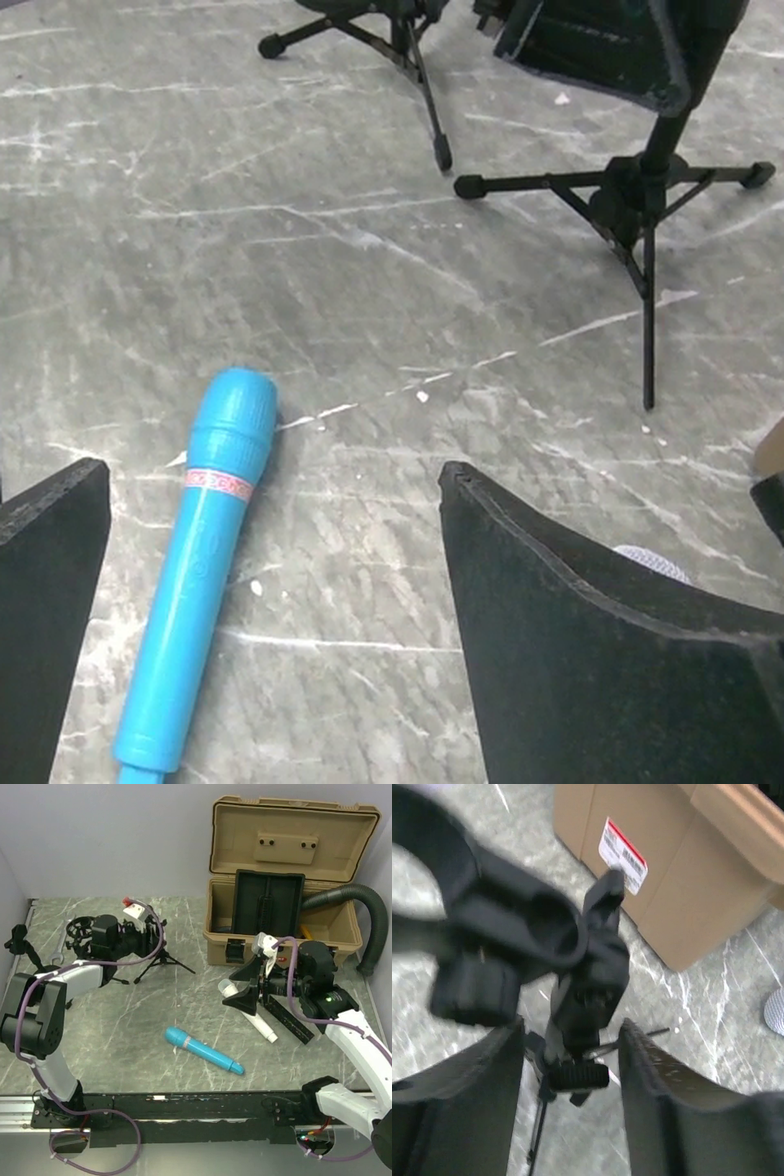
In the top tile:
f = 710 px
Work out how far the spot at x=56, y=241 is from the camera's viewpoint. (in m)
Around 0.483 metres.
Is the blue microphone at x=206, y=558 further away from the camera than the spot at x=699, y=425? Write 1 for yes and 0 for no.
0
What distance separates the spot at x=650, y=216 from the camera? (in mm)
Around 396 millimetres.
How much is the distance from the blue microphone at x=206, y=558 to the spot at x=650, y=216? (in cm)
Around 29.3 centimetres.
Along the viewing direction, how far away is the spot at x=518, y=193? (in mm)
Around 487 millimetres.
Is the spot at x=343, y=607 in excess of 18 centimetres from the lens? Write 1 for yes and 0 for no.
1
